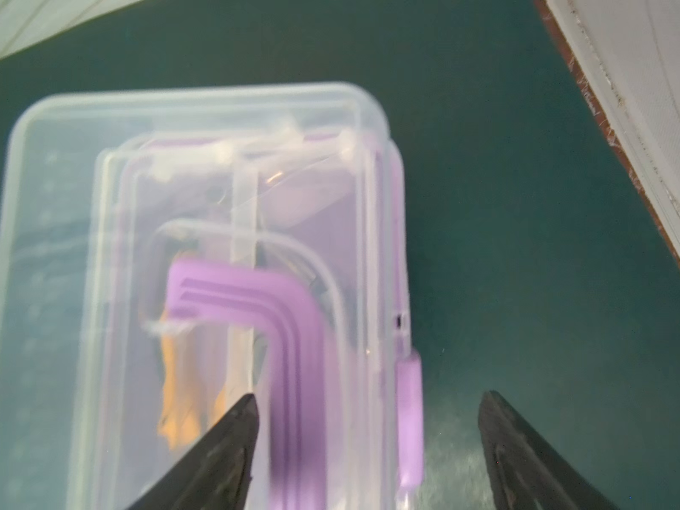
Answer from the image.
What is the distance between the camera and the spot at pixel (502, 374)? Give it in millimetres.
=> That's 200 millimeters.
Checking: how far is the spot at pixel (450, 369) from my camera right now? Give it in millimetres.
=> Its depth is about 203 millimeters.
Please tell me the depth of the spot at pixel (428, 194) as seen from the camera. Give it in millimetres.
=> I'd say 214 millimeters.
